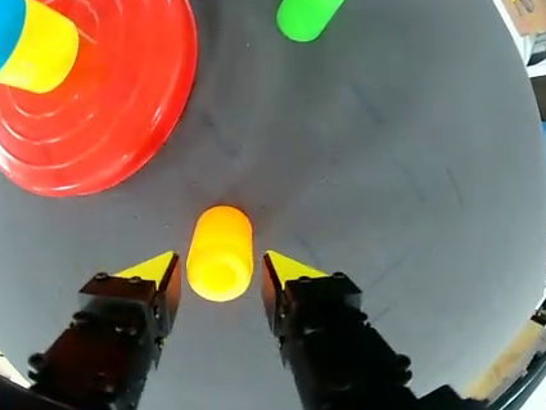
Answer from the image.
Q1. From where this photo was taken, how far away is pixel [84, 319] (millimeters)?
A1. 64

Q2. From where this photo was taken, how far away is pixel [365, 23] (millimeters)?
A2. 134

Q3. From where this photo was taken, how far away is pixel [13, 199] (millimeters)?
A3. 132

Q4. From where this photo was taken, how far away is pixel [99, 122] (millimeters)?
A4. 111

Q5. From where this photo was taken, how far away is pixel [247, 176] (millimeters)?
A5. 148

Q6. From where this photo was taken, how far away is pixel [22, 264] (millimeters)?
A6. 145

